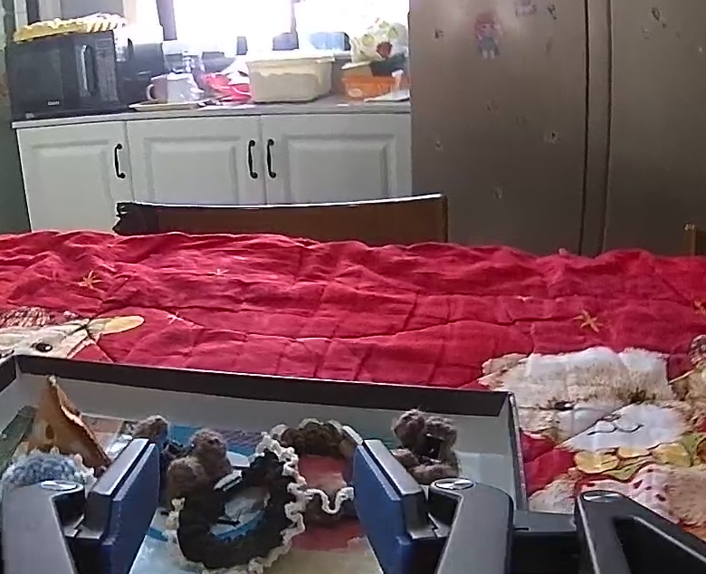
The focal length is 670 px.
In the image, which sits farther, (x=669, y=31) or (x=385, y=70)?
(x=385, y=70)

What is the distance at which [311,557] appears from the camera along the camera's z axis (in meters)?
0.293

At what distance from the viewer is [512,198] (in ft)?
4.833

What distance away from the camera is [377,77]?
6.398 ft

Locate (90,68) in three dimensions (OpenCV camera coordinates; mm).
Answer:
(-818, -701, 1947)

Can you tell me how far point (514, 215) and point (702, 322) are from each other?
3.261 feet

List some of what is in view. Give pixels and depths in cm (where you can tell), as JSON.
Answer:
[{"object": "cream frill", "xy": [241, 522], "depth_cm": 28.9}, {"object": "box", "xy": [263, 375]}]

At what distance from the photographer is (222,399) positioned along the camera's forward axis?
1.291 feet

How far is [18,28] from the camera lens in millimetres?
2172

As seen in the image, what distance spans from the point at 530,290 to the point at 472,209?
0.920 metres

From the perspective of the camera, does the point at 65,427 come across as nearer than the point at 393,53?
Yes

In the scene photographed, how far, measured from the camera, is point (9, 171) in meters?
2.213

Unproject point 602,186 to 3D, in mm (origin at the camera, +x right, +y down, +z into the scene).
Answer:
(558, -221, 1419)

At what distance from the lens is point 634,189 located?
1.406 metres

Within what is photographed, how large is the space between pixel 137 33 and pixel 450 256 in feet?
5.857

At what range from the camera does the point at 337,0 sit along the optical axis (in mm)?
2161

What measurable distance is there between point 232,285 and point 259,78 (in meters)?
1.480

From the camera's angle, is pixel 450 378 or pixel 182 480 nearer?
pixel 182 480
